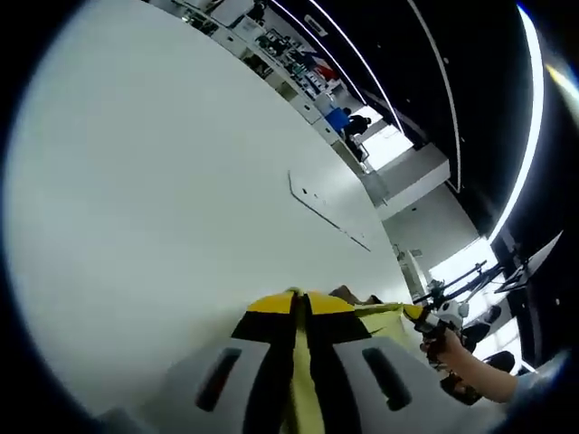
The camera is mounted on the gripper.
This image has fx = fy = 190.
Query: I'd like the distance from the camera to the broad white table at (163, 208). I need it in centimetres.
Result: 10.3
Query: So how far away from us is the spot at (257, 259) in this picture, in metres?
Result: 0.152
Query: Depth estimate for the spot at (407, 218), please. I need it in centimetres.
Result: 429.5
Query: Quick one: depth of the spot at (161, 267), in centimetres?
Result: 8.5
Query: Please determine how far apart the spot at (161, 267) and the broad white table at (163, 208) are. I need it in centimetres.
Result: 4.0
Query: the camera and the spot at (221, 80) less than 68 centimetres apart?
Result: yes
